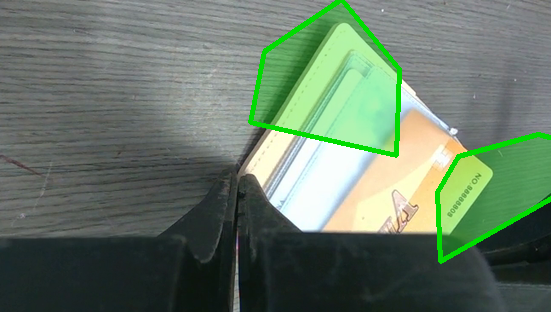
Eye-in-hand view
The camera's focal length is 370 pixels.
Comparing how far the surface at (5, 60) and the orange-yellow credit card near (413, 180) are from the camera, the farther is the orange-yellow credit card near (413, 180).
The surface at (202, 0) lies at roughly 12.4 cm from the camera.
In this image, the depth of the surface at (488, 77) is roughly 23.6 cm.
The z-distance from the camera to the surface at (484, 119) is 24.7 cm.
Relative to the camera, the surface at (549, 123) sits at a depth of 30.0 cm.
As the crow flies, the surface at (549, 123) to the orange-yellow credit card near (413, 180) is 19.3 cm.
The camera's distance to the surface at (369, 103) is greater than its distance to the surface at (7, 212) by 5.6 cm.
